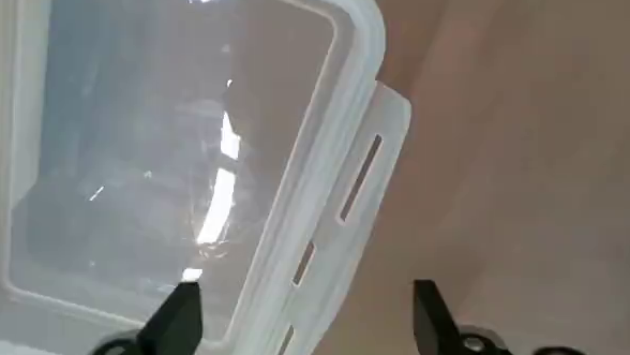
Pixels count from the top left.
Q: fingertip offset to the lid @ 193,62 in gripper frame (cm)?
left by 7.9 centimeters, up by 9.2 centimeters, forward by 11.3 centimeters
